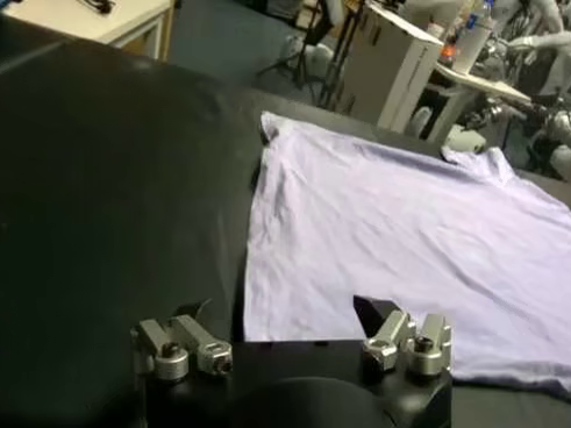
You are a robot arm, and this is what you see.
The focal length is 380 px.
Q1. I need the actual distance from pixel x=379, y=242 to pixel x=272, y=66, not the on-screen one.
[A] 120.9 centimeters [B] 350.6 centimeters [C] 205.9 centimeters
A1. B

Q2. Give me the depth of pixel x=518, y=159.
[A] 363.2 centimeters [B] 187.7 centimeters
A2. A

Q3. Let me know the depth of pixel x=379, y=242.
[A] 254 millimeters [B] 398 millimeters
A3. B

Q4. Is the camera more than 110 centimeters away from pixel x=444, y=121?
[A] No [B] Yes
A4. B

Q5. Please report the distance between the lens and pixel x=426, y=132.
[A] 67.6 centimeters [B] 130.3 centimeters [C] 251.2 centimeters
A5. C

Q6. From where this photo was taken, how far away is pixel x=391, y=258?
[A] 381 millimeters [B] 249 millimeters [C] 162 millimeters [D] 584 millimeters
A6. A

